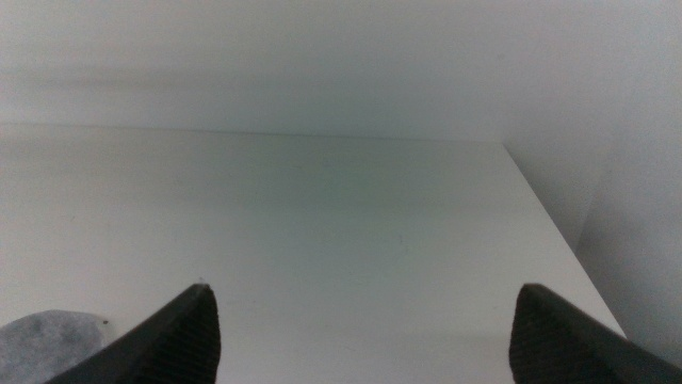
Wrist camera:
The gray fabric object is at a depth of 0.305 m.
